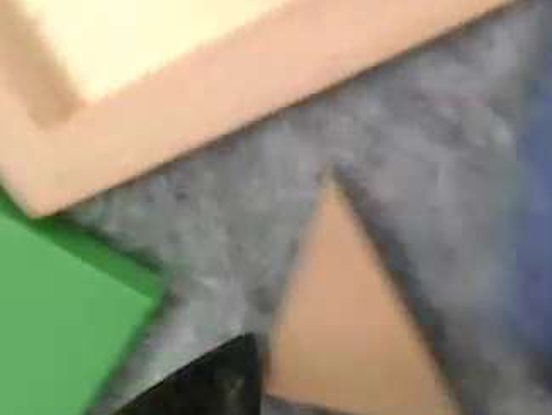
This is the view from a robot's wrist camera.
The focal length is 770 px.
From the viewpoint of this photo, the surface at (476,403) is 12.8 centimeters away.
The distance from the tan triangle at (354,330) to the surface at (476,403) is 2.8 centimeters.
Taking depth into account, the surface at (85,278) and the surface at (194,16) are 4.1 centimeters apart.
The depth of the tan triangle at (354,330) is 11.7 centimeters.
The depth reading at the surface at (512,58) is 10.6 centimeters.
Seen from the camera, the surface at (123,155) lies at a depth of 10.4 centimeters.
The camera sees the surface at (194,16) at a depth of 10.4 centimeters.
